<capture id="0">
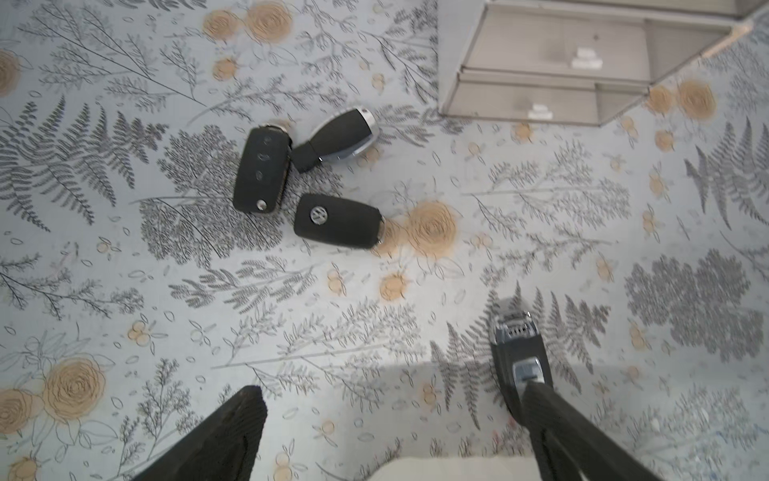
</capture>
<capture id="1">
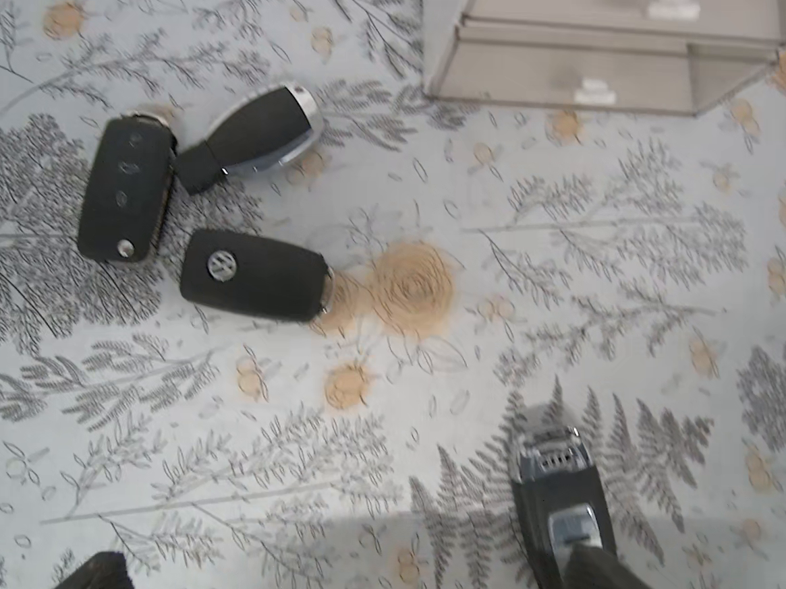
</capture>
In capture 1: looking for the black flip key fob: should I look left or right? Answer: Left.
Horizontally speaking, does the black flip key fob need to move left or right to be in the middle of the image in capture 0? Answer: Right.
